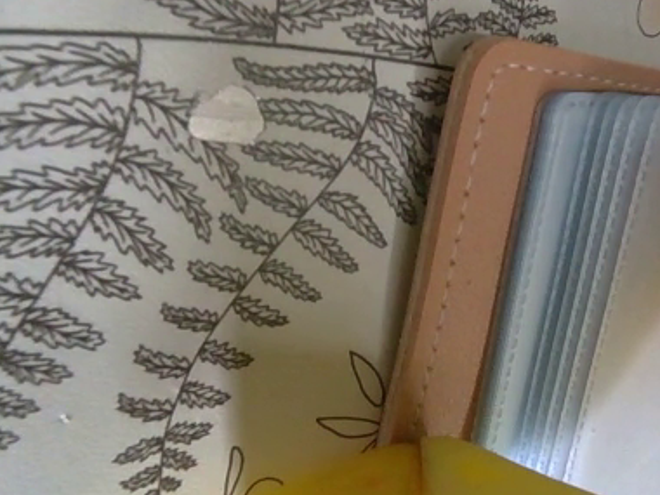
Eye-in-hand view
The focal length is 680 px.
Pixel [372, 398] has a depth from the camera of 9.0 centimetres.
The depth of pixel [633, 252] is 8.9 centimetres.
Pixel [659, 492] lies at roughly 11.6 centimetres from the camera.
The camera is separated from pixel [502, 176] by 8.1 centimetres.
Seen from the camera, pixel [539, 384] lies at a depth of 9.2 centimetres.
